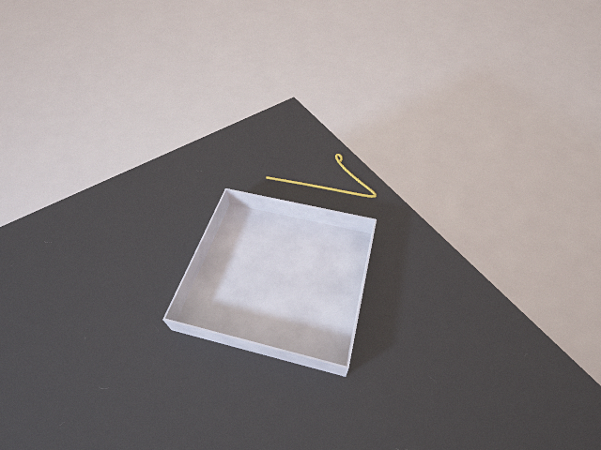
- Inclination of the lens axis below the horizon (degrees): 56
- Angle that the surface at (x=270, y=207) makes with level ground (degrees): 89
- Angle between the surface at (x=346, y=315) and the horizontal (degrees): 0
